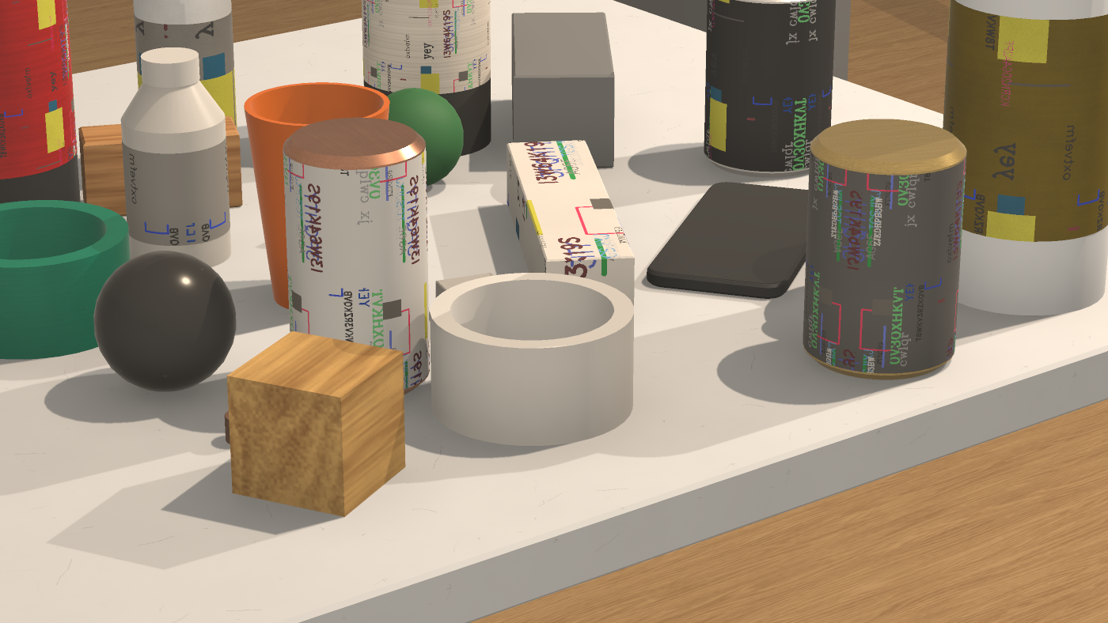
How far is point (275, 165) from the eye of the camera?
4.461 ft

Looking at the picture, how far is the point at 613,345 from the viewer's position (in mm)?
1244

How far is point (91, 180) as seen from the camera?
1515 mm

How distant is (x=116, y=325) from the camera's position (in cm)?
126.6

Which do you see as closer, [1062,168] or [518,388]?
[518,388]

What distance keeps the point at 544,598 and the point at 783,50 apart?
108.4 centimetres

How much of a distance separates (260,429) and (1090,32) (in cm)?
46.0

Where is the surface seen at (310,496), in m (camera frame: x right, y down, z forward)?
(-0.105, 0.079, 1.179)

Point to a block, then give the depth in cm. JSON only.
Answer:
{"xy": [563, 81], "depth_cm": 158.4}

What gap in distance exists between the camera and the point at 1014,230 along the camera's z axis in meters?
1.375

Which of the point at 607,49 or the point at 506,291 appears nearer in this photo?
the point at 506,291

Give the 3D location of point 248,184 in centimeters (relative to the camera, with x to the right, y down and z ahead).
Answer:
(-17.5, -7.3, 157.7)

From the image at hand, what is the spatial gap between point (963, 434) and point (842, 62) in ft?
6.229

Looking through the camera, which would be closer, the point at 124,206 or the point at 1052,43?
the point at 1052,43

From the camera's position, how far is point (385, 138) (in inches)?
49.84

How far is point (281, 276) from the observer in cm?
139.1

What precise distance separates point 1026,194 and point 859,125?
103 millimetres

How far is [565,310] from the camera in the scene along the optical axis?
130.6 centimetres
